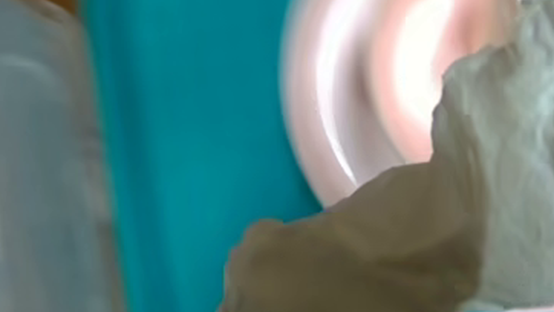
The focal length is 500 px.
> Please tell me the depth of the surface at 219,113 as seen from the camera. Use a full sentence.
By my estimate, the surface at 219,113 is 22.2 centimeters from the camera.
> I want to know how far the surface at 228,138 is from the camera. Use a full sentence.
The estimated depth of the surface at 228,138 from the camera is 22.1 centimeters.
> What's the camera depth reading for the surface at 149,97? Use a full sentence.
Looking through the camera, the surface at 149,97 is about 22.6 centimeters away.
> how far away is the surface at 123,211 from the camera in this shot
Use a full sentence.
The distance between the lens and the surface at 123,211 is 22.2 centimeters.
> What's the range from the camera to the surface at 205,124? Use a full sentence.
Along the camera's viewing axis, the surface at 205,124 is 22.3 centimeters out.
> From where this photo was taken, how far away is the surface at 167,165? Use a full sentence.
Looking through the camera, the surface at 167,165 is about 22.4 centimeters away.
